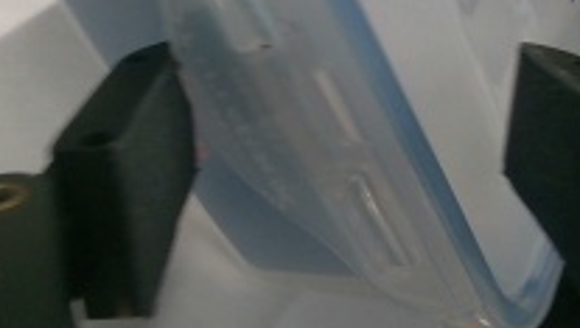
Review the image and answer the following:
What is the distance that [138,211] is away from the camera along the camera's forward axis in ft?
0.256

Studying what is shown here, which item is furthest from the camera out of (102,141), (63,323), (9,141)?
(9,141)

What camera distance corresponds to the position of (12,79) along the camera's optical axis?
143 mm

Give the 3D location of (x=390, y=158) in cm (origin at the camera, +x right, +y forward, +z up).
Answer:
(1.6, 9.8, 0.1)

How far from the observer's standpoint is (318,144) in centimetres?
10.0

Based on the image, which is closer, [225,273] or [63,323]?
[63,323]

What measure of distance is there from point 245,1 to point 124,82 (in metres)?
0.022

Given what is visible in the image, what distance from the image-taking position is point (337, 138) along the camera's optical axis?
98 millimetres

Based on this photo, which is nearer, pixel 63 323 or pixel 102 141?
pixel 63 323

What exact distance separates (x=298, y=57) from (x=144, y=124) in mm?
25

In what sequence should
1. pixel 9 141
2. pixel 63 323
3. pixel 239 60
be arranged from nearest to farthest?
pixel 63 323
pixel 239 60
pixel 9 141

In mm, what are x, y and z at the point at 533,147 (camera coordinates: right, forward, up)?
(41, 102, 3)

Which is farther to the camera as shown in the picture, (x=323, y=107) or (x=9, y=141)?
(x=9, y=141)

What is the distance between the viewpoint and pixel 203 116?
11.2cm

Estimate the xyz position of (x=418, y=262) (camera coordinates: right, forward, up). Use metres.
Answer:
(0.023, 0.111, -0.017)

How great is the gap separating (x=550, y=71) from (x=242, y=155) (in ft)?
0.182

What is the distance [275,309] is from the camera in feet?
0.502

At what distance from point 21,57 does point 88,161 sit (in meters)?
0.086

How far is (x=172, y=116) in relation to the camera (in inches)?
3.74

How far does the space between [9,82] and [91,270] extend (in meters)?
0.083

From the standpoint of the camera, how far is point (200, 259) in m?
0.149

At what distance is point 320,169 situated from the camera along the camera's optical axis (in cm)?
10.3

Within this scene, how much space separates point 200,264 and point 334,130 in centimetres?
6.5
